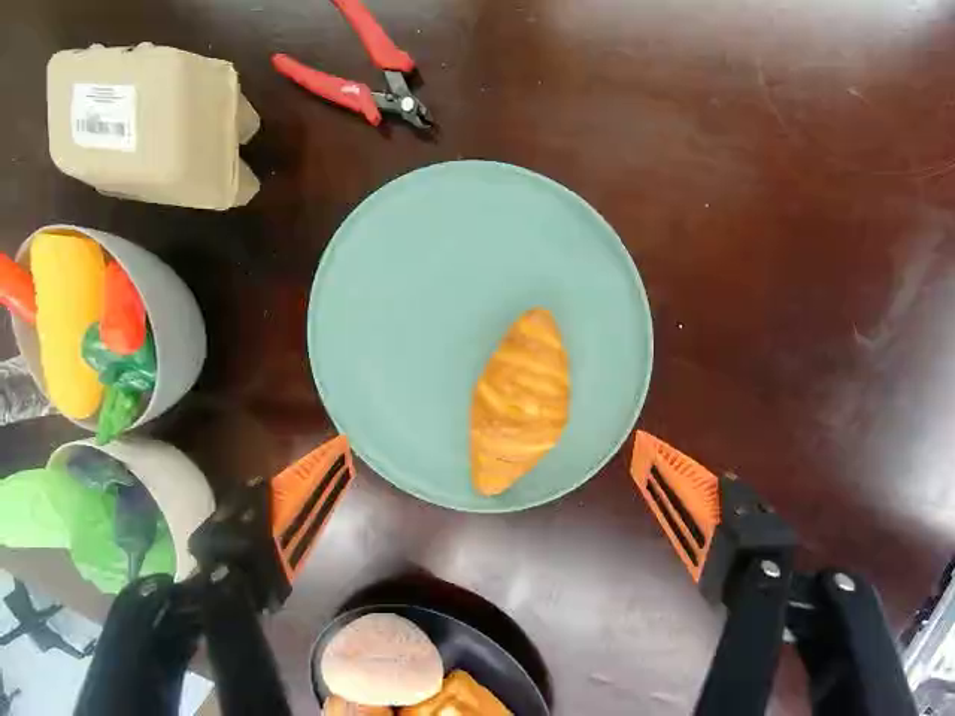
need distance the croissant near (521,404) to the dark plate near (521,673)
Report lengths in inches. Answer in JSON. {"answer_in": 10.9}
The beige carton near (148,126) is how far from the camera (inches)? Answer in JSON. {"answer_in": 8.5}
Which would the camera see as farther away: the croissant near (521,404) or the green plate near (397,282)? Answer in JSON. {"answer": "green plate"}
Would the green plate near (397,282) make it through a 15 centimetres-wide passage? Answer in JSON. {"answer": false}
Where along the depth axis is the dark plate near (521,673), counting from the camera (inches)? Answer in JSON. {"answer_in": 12.8}
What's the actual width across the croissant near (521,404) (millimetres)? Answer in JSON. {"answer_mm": 66}
